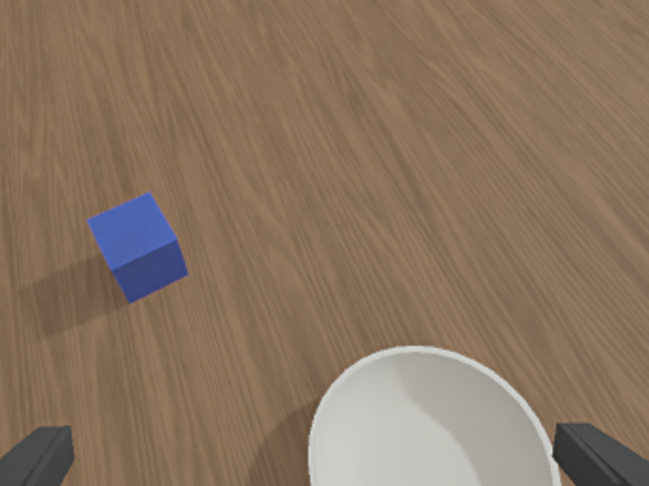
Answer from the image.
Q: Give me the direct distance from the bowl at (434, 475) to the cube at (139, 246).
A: 17.7 cm
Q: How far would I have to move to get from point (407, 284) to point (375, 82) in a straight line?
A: 16.7 cm
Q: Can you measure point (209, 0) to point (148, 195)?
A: 24.0 cm
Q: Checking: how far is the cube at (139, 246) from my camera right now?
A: 26.1 cm
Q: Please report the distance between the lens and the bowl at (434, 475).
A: 24.1 cm
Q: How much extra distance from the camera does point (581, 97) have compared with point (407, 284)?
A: 9.1 cm
